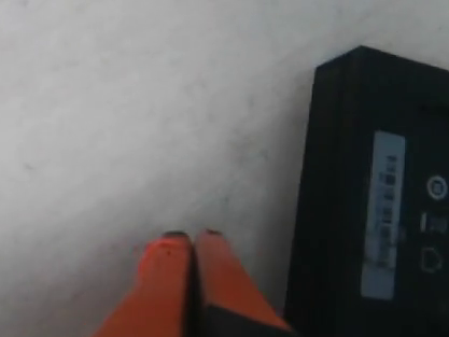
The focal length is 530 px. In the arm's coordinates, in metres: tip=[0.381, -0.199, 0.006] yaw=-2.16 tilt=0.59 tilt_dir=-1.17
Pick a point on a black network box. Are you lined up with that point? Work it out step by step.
Black network box: pixel (404, 286)
Where the gripper would land: (171, 261)
Error right in the image ≈ 0.048 m
Error up in the image ≈ -0.004 m
Image right, in the arm's axes = (cos(yaw), sin(yaw)) = (cos(-2.16), sin(-2.16)) = (-0.556, -0.831)
Image up, in the arm's axes = (-sin(yaw), cos(yaw)) = (0.831, -0.556)
Move = error right · image right + error up · image up = 0.048 · (-0.556, -0.831) + (-0.004) · (0.831, -0.556) = (-0.030, -0.038) m
Goal = tip + move = (0.381, -0.199) + (-0.030, -0.038) = (0.351, -0.237) m
Length of the move = √((-0.030)² + (-0.038)²) = 0.048 m
Lined up (within 0.02 m)? 0.048 ≥ 0.02, so no
